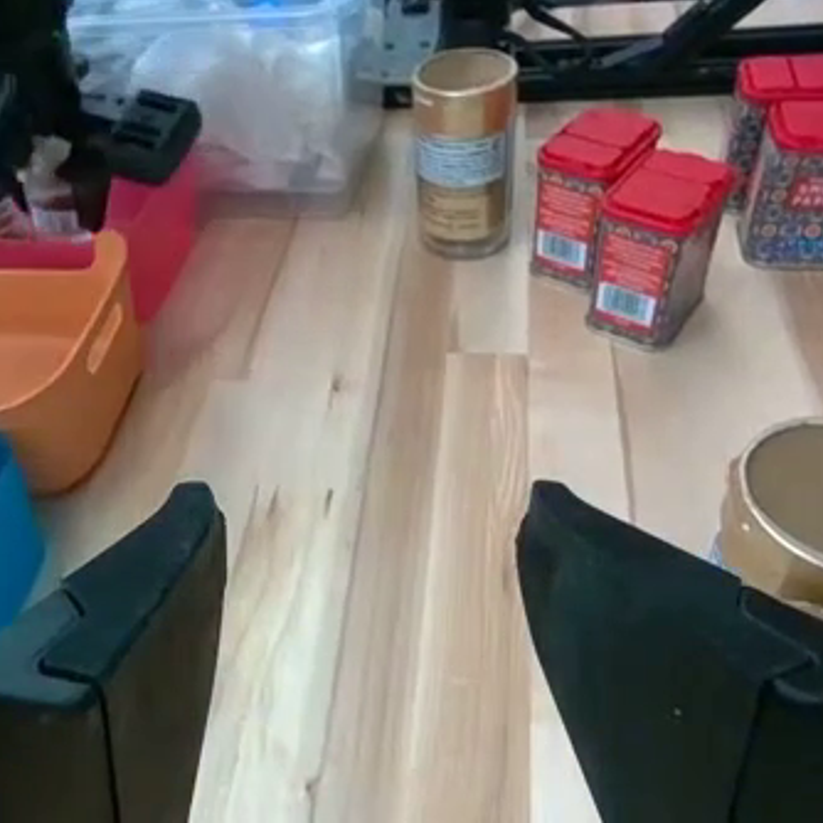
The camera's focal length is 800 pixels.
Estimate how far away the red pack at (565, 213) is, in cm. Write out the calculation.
Actual size ≈ 10.1 cm
Endpoints: (538, 272), (615, 109)
Size in the image = sqrt((615 - 538)^2 + (272 - 109)^2) = 180 px
Distance from the camera = focal length * actual size / size in the image = 800 * 10.1 / 180 = 44.9 cm
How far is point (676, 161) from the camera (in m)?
0.410
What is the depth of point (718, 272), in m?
0.468
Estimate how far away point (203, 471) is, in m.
0.413
